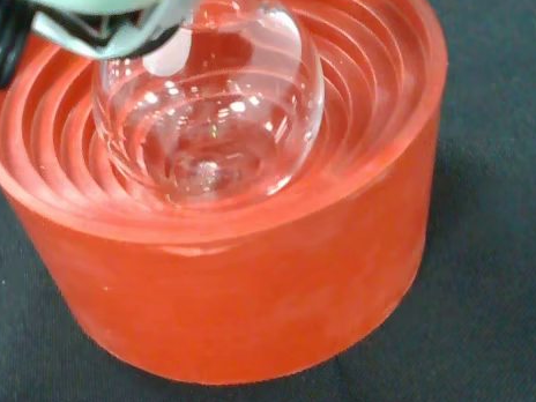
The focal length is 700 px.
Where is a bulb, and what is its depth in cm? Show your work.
Position in the image: (208, 120)
Opposite edges: (133, 182), (297, 21)
Apparent span = sqrt((297 - 133)^2 + (182 - 21)^2) = 230 px
Real span ≈ 4.7 cm
Distance from the camera = focal length * real span / apparent span = 700 * 4.7 / 230 = 14.3 cm
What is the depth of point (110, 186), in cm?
15.1
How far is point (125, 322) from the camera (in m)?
0.142
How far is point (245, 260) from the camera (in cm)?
12.0
